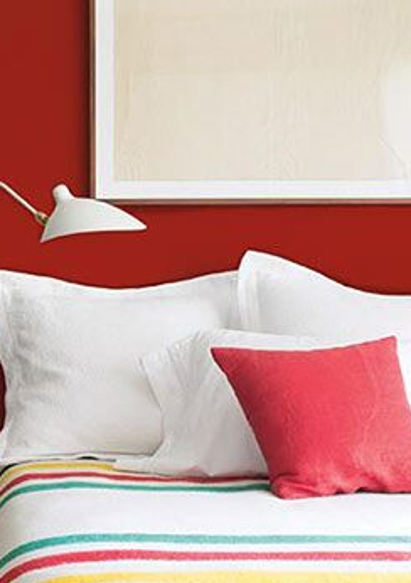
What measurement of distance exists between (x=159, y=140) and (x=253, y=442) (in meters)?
1.03

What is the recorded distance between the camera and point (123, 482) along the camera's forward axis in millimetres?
3489

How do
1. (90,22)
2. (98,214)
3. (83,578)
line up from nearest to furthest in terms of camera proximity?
(83,578) < (98,214) < (90,22)

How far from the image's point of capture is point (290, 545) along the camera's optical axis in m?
2.80

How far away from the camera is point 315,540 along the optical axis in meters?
2.85

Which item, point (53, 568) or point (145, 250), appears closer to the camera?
point (53, 568)

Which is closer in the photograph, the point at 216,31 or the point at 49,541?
the point at 49,541

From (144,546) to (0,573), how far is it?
0.26 metres

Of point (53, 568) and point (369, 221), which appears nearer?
point (53, 568)

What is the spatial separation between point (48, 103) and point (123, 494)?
4.68 feet

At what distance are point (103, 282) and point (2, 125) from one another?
0.51 meters

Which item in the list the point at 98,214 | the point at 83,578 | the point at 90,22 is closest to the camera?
the point at 83,578

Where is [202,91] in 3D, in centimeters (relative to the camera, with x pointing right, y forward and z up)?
(-1, 430, 55)

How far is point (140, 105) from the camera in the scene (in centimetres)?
430

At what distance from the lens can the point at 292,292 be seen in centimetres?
409

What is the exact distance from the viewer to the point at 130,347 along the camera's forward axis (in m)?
4.03

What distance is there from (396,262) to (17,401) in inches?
44.2

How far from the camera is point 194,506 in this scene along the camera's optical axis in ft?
10.3

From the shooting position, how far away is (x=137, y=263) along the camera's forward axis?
435cm

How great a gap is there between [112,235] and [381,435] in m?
1.20

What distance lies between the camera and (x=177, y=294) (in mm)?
4285

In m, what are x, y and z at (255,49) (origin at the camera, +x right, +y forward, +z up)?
(0.14, 4.31, 0.66)

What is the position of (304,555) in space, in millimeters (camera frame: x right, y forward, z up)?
(171, 2720, -458)
